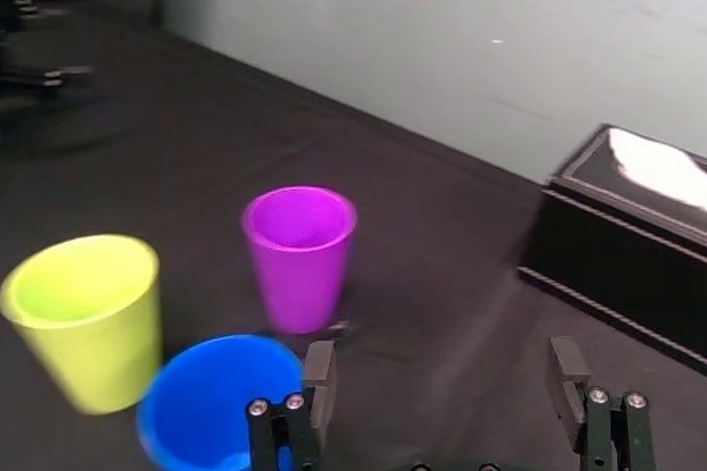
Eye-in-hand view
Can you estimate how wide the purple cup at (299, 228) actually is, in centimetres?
5.9 centimetres
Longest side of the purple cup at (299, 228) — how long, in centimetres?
9.4 centimetres
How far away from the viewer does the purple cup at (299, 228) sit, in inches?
14.0 inches
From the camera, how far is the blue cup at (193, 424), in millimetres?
240 millimetres
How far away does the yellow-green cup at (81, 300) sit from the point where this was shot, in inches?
11.0 inches
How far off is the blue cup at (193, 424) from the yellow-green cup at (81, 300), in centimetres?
10.0 centimetres
